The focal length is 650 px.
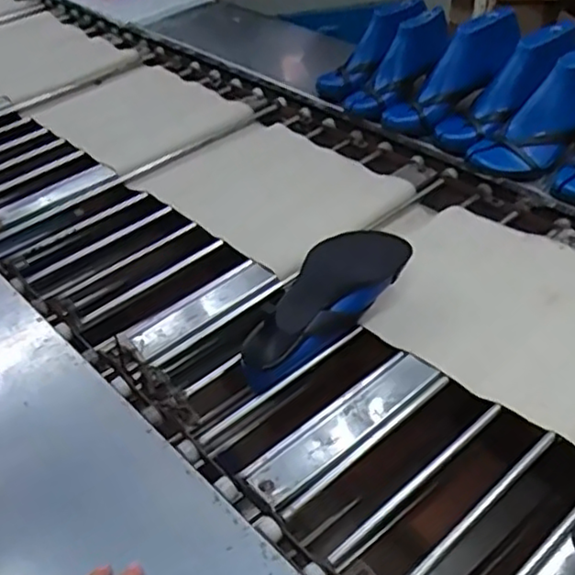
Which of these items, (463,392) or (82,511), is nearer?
(82,511)

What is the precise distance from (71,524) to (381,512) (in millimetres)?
308

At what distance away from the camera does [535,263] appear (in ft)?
2.91

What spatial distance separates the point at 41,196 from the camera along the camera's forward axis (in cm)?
109.7

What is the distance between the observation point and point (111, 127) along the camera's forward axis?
1.32 meters

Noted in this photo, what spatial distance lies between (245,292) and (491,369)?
13.09 inches

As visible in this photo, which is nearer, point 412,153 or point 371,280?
point 371,280

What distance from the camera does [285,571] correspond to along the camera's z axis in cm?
55.3

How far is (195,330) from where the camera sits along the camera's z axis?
82.7 cm

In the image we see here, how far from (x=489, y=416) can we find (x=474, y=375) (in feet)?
0.19

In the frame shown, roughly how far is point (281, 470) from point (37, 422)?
27.8 centimetres

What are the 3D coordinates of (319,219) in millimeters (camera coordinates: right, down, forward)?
(50, -104, 1013)

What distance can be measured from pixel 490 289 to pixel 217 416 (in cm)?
39.2

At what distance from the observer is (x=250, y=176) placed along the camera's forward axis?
1.11 meters

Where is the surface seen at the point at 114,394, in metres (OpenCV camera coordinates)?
(-0.192, 0.119, 0.720)

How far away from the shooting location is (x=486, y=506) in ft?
2.10

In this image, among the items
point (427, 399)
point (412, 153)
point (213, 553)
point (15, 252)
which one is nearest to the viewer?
point (213, 553)

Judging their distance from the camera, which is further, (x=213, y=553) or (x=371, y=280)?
(x=371, y=280)

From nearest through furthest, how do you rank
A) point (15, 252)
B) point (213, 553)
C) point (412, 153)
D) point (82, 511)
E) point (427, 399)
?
point (213, 553), point (82, 511), point (427, 399), point (15, 252), point (412, 153)

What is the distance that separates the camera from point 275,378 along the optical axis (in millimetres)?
755

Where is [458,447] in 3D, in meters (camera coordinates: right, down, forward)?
(0.181, 0.170, 0.683)

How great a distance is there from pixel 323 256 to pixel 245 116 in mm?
571

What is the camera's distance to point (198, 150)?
118.9 cm
